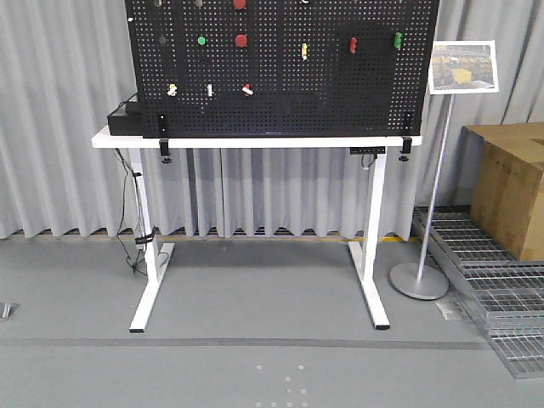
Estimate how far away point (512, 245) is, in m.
1.887
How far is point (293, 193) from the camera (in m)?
2.321
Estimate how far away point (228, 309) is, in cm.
193.3
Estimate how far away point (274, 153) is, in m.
2.249
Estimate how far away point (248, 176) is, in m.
2.312
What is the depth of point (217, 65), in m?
1.381
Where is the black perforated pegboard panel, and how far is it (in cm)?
(218, 69), 138.5 cm
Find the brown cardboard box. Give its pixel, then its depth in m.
(502, 163), 1.944 m
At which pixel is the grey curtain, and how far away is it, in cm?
(63, 63), 210.7 cm
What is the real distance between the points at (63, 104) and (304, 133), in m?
1.390
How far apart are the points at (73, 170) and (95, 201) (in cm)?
23.3
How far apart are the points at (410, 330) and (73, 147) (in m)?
1.953
